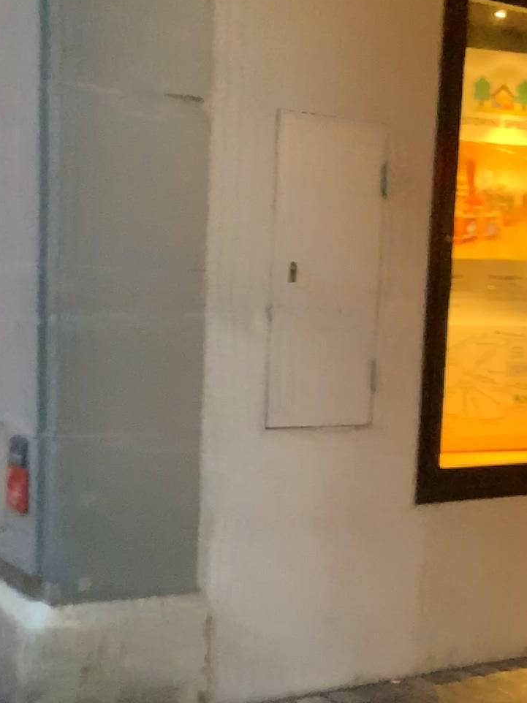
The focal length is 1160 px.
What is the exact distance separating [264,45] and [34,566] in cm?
155

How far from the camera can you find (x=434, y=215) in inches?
142

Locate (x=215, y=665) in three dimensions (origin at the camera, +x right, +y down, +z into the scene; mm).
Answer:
(-139, 910, 3324)

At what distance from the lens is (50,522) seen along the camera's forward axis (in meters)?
2.99

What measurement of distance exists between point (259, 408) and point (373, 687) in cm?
99

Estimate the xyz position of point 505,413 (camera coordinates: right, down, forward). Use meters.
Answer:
(0.90, 0.23, 4.36)

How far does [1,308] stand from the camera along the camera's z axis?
10.6 ft

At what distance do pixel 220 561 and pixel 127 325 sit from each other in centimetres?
75

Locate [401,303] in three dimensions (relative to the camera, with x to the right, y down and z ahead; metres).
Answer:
(0.42, -0.14, 3.59)

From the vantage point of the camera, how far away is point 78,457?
3028mm

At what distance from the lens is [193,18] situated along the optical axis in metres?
3.15

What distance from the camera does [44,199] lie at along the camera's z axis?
2944mm

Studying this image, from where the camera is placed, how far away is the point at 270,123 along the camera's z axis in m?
3.30

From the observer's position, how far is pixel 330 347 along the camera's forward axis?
345 cm

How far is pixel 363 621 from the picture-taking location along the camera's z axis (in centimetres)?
360
